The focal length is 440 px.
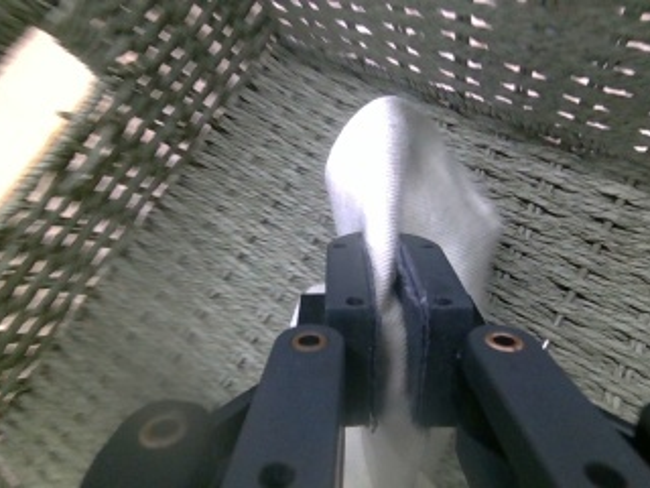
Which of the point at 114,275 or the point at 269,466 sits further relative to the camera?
the point at 114,275

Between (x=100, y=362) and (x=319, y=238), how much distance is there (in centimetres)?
11.6

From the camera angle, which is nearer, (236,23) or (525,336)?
(525,336)

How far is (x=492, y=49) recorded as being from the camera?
165 mm

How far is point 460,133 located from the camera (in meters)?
0.20

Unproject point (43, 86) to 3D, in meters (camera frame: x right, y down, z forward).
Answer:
(-0.158, -0.088, 0.251)

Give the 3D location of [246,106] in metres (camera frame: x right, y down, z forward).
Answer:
(-0.041, -0.072, 0.232)

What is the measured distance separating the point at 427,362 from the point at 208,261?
14.9 centimetres

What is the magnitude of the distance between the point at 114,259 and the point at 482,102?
188 mm

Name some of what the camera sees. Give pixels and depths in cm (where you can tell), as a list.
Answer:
- pale sock (413, 188)
- green woven basket (622, 265): 16.0 cm

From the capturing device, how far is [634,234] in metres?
0.16

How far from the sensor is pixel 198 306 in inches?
7.94

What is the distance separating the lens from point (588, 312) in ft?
0.52

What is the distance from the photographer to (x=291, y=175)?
8.32 inches

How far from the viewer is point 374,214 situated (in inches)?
4.87

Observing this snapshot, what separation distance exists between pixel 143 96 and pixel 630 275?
20.6 cm

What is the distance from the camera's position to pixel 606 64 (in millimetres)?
142

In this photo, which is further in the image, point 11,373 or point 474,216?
point 11,373
